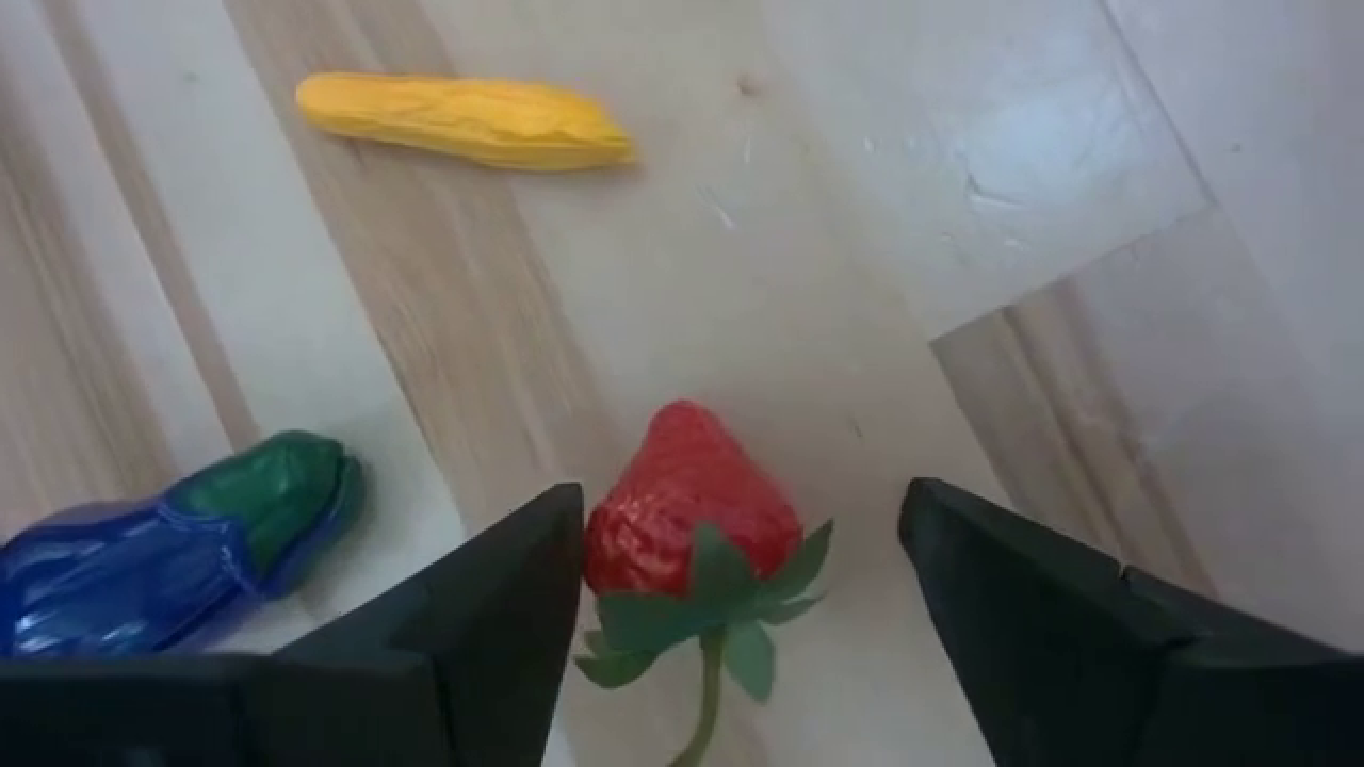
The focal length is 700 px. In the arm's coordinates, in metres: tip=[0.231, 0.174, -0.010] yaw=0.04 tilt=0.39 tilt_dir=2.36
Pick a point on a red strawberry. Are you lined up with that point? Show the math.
Red strawberry: pixel (687, 535)
Going straight down, the gripper lands at: (752, 506)
Gap right in the image ≈ -0.004 m
Gap up in the image ≈ 0.002 m
Image right, in the arm's axes = (cos(yaw), sin(yaw)) = (cos(0.04), sin(0.04)) = (0.999, 0.040)
Image up, in the arm's axes = (-sin(yaw), cos(yaw)) = (-0.040, 0.999)
Move = gap right · image right + gap up · image up = -0.004 · (0.999, 0.040) + 0.002 · (-0.040, 0.999) = (-0.004, 0.002) m
Target = tip + move = (0.231, 0.174) + (-0.004, 0.002) = (0.227, 0.176) m
Distance to move = √((-0.004)² + 0.002²) = 0.004 m
Lined up (within 0.02 m)? 0.004 < 0.02, so yes
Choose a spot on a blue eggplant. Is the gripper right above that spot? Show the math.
Blue eggplant: pixel (173, 559)
Going straight down, the gripper lands at: (752, 506)
Gap right in the image ≈ -0.100 m
Gap up in the image ≈ -0.012 m
Image right, in the arm's axes = (cos(yaw), sin(yaw)) = (cos(0.04), sin(0.04)) = (0.999, 0.040)
Image up, in the arm's axes = (-sin(yaw), cos(yaw)) = (-0.040, 0.999)
Move = gap right · image right + gap up · image up = -0.100 · (0.999, 0.040) + (-0.012) · (-0.040, 0.999) = (-0.099, -0.016) m
Target = tip + move = (0.231, 0.174) + (-0.099, -0.016) = (0.132, 0.158) m
Distance to move = √((-0.099)² + (-0.016)²) = 0.100 m
Lined up (within 0.02 m)? 0.100 ≥ 0.02, so no
